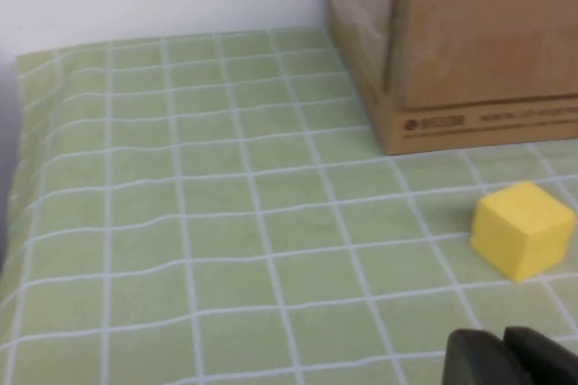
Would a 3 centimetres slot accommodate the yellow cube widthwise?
no

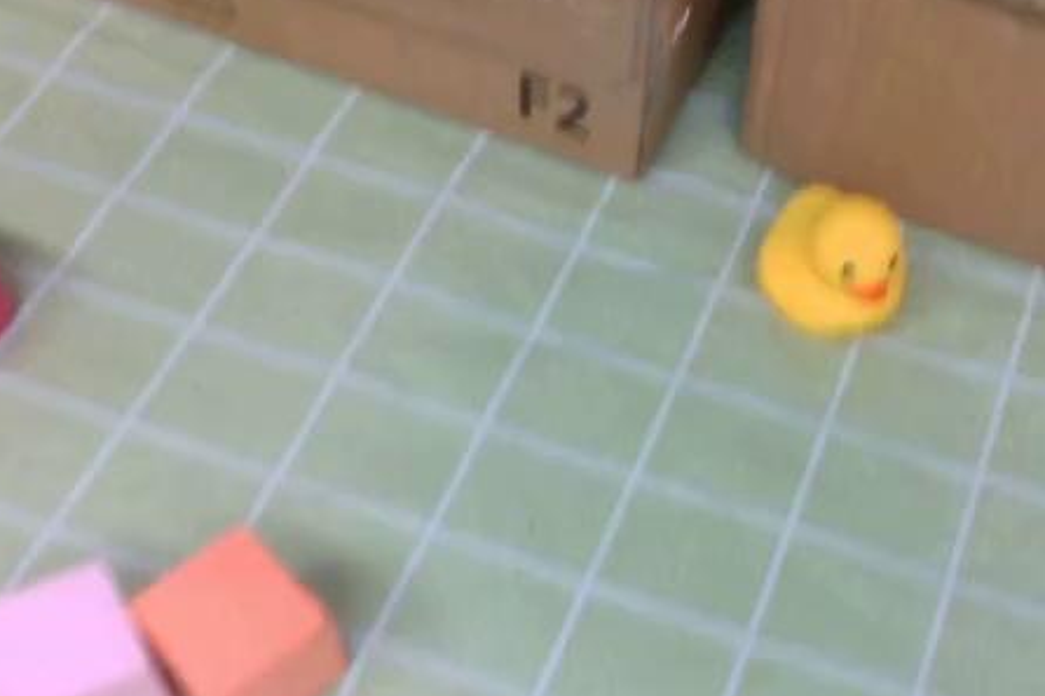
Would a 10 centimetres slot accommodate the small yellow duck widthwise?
yes

